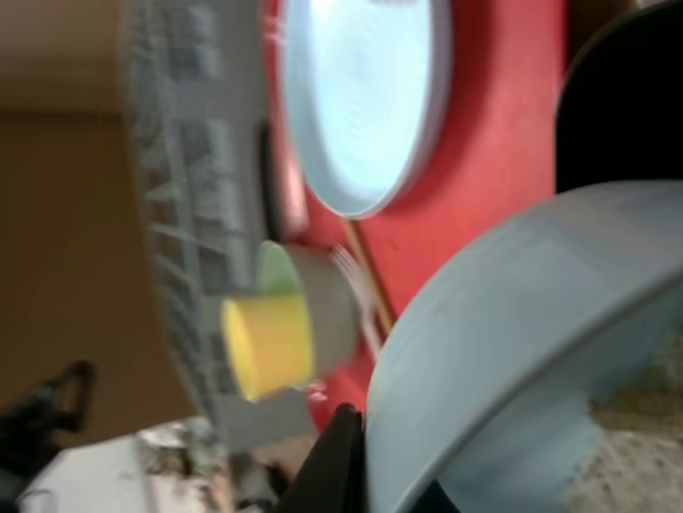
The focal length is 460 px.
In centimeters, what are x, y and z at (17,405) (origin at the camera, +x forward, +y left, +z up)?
(41.2, 28.0, -12.9)

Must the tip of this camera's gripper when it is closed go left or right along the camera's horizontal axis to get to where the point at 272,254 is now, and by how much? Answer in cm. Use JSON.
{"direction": "left", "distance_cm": 6.1}

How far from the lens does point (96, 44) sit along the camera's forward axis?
2.803 feet

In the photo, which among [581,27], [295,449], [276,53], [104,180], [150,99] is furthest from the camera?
[104,180]

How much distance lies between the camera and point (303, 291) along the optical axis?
12.78 inches

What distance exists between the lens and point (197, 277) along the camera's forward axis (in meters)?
0.415

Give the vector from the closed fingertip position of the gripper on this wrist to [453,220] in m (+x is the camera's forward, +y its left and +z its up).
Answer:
(0.143, -0.053, 0.053)

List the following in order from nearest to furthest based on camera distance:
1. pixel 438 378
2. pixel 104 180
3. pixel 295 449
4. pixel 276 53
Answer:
pixel 438 378
pixel 276 53
pixel 295 449
pixel 104 180

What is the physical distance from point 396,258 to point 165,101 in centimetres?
24.7

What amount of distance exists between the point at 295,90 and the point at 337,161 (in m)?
0.070

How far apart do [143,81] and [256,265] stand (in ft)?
1.398

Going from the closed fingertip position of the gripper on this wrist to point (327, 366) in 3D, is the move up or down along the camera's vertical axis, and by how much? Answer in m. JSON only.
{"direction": "down", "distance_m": 0.048}

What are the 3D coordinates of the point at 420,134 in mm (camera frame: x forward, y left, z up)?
(221, -38, 59)

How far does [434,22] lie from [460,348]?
17.8cm

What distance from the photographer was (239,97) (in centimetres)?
41.2

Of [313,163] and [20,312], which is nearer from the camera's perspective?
[313,163]

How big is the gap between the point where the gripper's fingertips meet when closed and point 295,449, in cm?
54.0

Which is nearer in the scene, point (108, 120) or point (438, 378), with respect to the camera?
point (438, 378)

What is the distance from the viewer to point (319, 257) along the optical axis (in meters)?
0.352

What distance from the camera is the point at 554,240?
2.71 inches

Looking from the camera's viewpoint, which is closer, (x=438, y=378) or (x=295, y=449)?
(x=438, y=378)

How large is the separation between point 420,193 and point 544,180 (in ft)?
0.279

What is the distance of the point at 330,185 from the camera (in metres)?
0.331

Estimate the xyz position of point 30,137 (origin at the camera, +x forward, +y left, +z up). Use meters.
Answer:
(0.975, 0.637, 0.245)

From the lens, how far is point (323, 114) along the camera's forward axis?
34.2 cm

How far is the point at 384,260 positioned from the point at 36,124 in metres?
0.982

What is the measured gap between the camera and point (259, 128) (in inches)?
16.57
